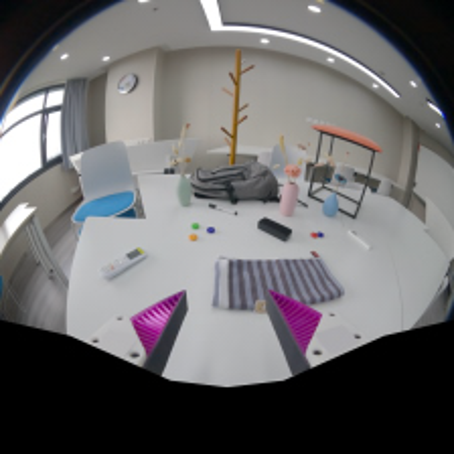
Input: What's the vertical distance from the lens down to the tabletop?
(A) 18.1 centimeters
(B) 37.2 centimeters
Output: B
